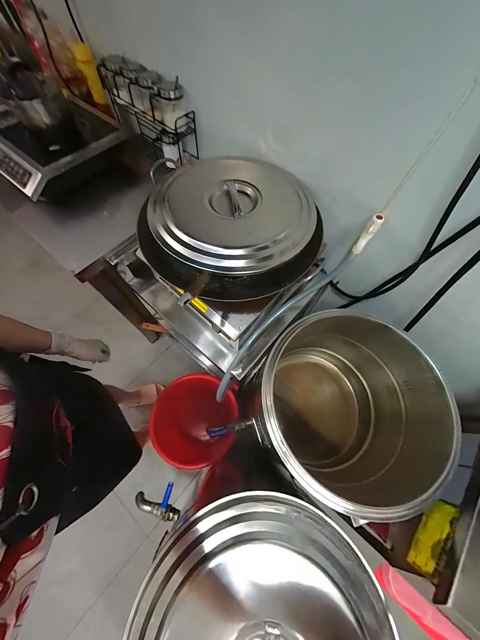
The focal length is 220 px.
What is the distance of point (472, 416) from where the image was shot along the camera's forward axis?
61.7 cm

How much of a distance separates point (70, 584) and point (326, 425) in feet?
4.31

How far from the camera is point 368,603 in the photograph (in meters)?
0.36

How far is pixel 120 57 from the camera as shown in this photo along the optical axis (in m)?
0.72

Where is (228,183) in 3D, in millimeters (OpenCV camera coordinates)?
(-30, -358, 582)

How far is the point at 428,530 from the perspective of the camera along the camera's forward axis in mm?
499

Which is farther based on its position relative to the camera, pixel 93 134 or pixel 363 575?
pixel 93 134

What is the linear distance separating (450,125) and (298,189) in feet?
0.92

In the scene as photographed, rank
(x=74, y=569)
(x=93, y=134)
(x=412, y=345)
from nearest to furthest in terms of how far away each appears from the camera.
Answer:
1. (x=412, y=345)
2. (x=93, y=134)
3. (x=74, y=569)

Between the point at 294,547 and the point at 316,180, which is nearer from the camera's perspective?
the point at 294,547

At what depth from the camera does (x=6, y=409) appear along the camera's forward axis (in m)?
0.21

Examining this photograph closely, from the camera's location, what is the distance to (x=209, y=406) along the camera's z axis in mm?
1203

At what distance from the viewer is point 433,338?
66.7cm

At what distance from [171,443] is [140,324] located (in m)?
0.66

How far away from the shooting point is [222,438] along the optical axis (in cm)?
118.3

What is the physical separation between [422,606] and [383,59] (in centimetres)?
114.3

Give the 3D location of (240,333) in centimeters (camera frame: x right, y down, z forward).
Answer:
(0.1, 3.5, 56.3)

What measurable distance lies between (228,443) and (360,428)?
2.174 feet

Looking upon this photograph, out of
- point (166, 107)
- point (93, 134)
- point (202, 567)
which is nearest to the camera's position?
point (202, 567)

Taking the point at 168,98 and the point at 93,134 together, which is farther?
the point at 93,134

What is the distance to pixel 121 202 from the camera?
0.95 meters

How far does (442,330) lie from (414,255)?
0.26 m

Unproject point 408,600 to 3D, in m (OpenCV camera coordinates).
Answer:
(0.437, 0.728, 0.577)
